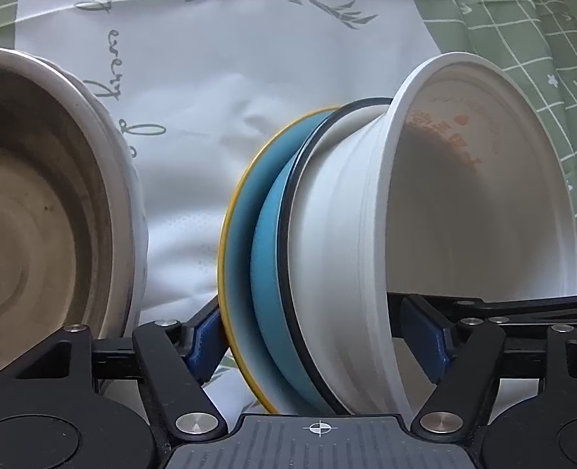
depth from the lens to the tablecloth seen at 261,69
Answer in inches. ~9.5 inches
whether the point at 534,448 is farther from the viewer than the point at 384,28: Nope
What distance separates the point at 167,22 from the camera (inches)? ~9.0 inches
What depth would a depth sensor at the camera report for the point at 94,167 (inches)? ~6.3 inches
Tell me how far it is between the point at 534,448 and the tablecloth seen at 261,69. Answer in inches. ~9.5 inches
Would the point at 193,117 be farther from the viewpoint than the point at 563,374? Yep
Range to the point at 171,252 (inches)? ~8.0 inches
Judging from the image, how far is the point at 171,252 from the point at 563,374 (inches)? ~7.0 inches
